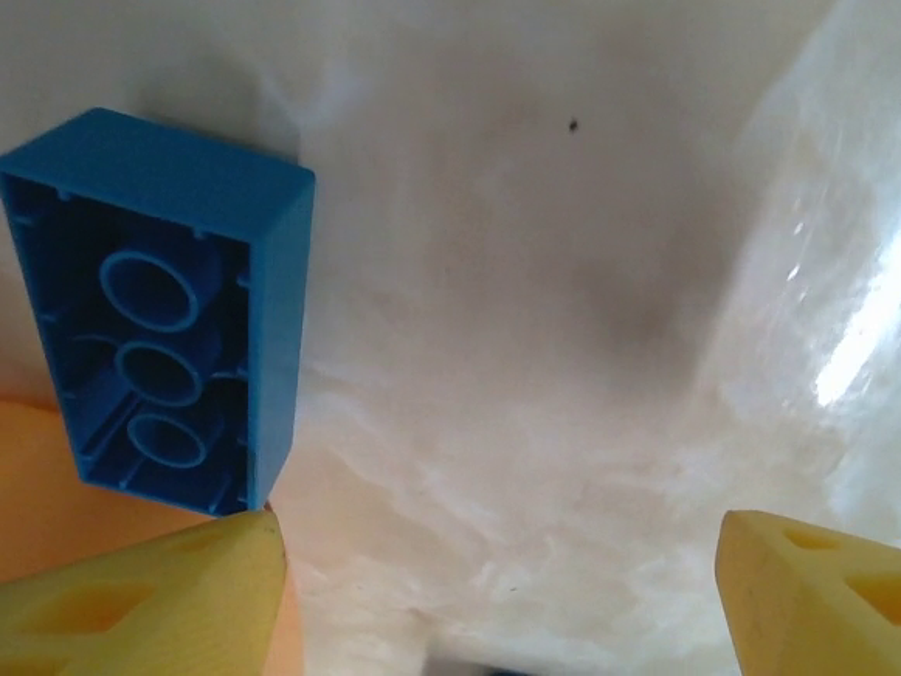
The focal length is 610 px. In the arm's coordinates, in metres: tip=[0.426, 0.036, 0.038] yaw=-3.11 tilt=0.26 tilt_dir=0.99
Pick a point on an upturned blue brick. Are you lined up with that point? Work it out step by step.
Upturned blue brick: at (165, 312)
Spot straight below the gripper: (521, 405)
Gap right in the image ~ -0.048 m
Gap up in the image ~ 0.034 m
Image right, in the arm's axes = (cos(yaw), sin(yaw)) = (cos(-3.11), sin(-3.11)) = (-1.000, -0.032)
Image up, in the arm's axes = (-sin(yaw), cos(yaw)) = (0.032, -1.000)
Move = gap right * image right + gap up * image up = -0.048 * (-1.000, -0.032) + 0.034 * (0.032, -1.000) = (0.049, -0.032) m
Goal = tip + move = (0.426, 0.036) + (0.049, -0.032) = (0.475, 0.004) m
Length of the move = sqrt(0.049**2 + (-0.032)**2) = 0.059 m
Lined up (within 0.02 m)? 0.059 >= 0.02, so no
